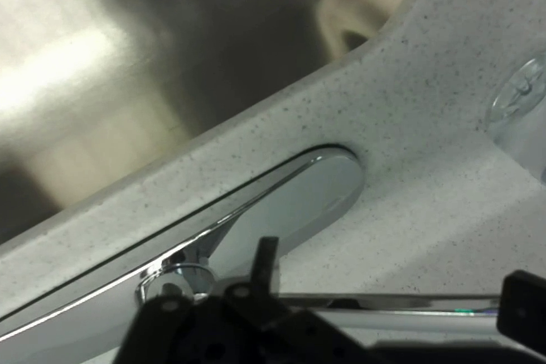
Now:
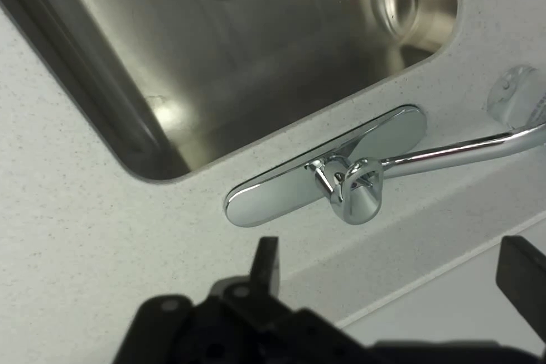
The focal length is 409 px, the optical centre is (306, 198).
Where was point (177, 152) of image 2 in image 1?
out of view
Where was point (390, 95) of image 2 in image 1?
[278, 134]
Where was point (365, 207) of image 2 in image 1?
out of view
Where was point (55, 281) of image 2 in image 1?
out of view
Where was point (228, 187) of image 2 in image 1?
out of view
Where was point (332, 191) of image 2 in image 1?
hidden
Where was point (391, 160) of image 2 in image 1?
hidden
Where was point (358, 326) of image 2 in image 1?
out of view
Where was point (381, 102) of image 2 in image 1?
[260, 150]
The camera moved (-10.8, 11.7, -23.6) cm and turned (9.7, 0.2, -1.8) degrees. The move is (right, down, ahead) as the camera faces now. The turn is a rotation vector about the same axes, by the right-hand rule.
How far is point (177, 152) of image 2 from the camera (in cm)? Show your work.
Match in image 1: out of view, so can't triangulate
Estimated depth ≈ 51.1 cm
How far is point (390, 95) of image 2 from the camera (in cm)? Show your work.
Match in image 1: (278, 134)
Lens distortion: small
Without the rotation = (278, 134) rotated by (-9.7, -0.2, 1.8) degrees = (278, 203)
Disparity in x = 278 - 390 = -112 px
Pixels from centre = 278 - 306 = -28 px
Depth = (focal length * move right - pixels from centre * move ahead) / disparity = (409 * (-10.8) - (-28) * (-23.6)) / (-112) = (-4417.2 - 660.8) / (-112) = -5078 / (-112) = 45.3 cm
